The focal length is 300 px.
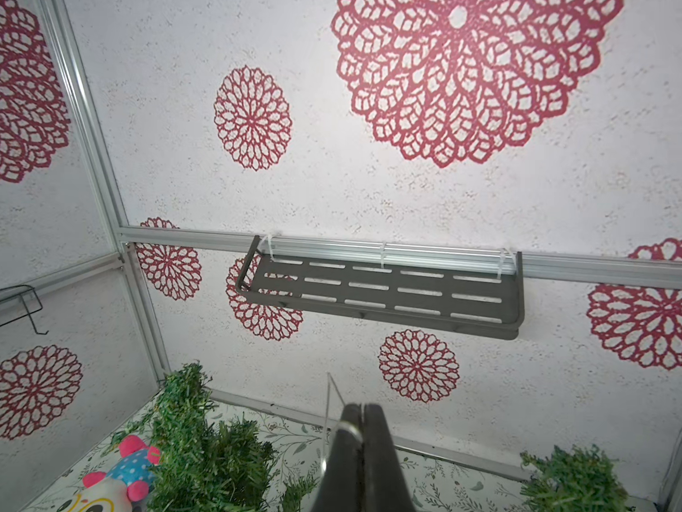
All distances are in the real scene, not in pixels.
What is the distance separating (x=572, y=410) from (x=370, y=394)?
40.3 centimetres

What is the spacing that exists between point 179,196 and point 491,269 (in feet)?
2.193

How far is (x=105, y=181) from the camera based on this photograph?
0.756m

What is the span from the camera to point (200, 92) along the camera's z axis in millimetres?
601

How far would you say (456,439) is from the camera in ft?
2.154

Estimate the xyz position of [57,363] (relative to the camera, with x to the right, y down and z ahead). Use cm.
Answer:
(-62.9, 22.4, 72.6)

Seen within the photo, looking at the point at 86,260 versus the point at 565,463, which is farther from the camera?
the point at 86,260

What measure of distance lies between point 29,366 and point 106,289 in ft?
0.630

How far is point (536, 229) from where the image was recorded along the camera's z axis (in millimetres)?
461

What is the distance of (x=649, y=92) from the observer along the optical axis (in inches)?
14.05

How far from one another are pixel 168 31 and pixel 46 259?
1.680 ft

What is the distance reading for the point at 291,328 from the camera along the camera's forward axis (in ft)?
2.386

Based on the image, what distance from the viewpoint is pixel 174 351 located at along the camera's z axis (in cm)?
91.5

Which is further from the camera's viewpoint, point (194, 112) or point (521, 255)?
point (194, 112)

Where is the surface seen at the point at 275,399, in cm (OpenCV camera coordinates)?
(-16.9, 35.5, 82.4)

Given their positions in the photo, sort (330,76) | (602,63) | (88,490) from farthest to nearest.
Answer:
(88,490) > (330,76) > (602,63)

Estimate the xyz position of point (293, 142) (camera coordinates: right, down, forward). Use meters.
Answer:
(-0.085, -0.197, 0.563)

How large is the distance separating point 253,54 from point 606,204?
0.614 m

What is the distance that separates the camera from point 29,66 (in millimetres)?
641

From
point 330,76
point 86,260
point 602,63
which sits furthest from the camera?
point 86,260

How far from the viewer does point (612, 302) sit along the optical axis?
454mm

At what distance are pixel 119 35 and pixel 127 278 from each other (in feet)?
1.701

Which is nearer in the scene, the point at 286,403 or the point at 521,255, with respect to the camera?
the point at 521,255
